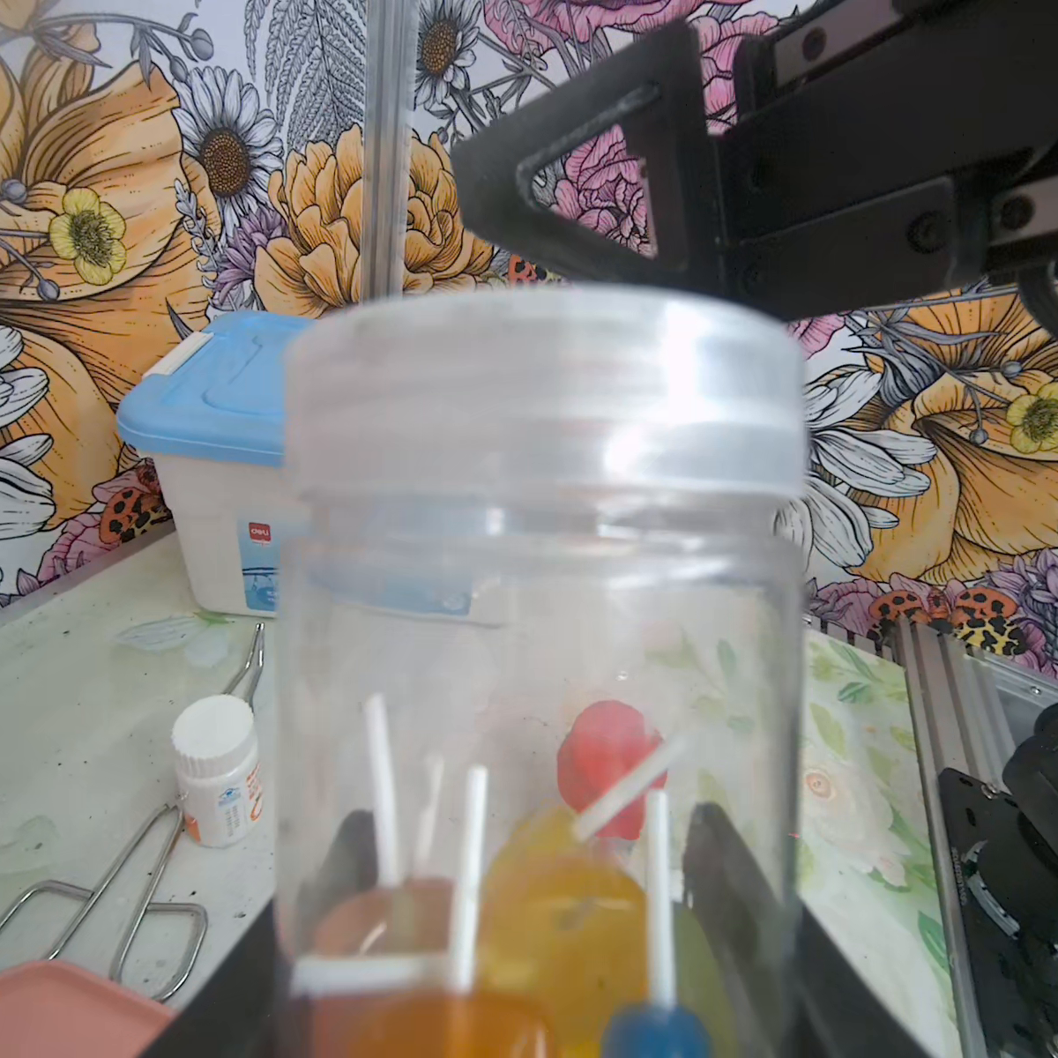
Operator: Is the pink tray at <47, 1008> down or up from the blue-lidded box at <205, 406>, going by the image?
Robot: down
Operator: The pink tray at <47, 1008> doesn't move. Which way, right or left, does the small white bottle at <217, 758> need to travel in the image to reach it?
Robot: left
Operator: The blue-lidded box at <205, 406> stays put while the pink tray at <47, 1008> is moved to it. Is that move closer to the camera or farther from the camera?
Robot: farther
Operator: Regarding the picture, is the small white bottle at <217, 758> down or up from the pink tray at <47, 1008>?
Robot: up
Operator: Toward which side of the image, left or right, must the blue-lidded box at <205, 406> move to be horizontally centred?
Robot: right
